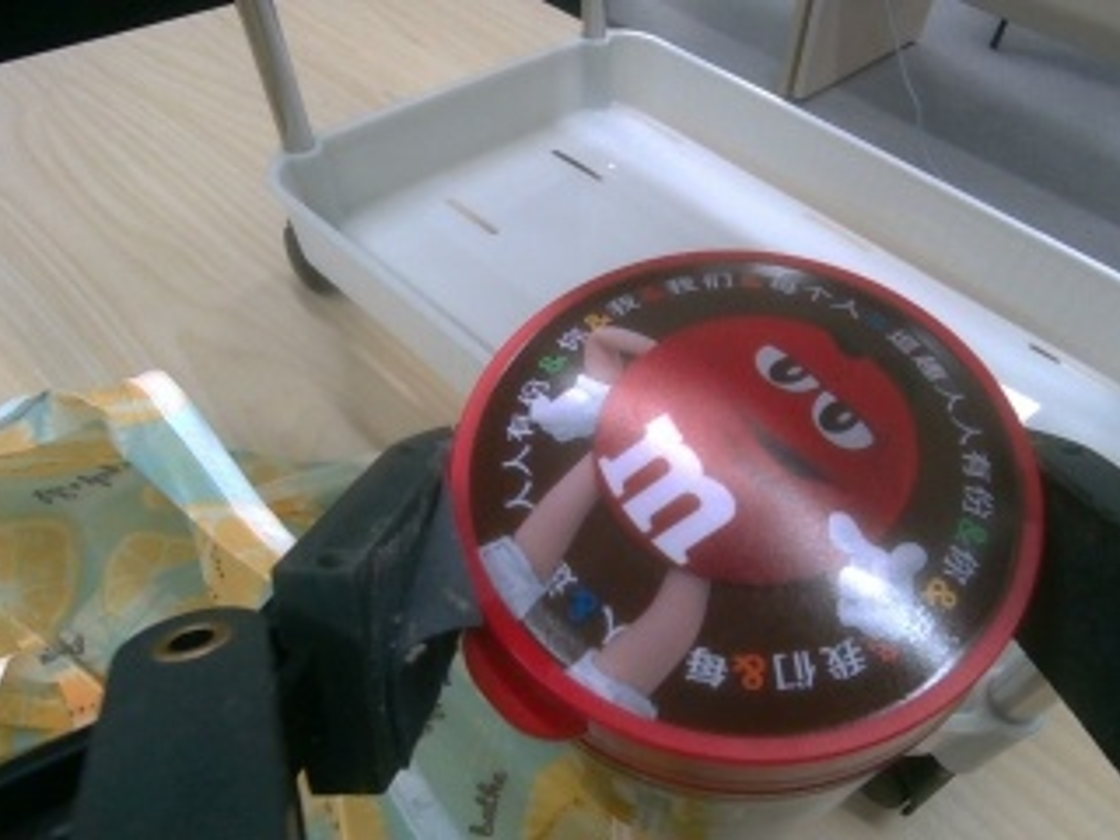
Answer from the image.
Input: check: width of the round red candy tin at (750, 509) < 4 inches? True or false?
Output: true
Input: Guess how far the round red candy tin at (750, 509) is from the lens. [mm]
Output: It's about 79 millimeters away.
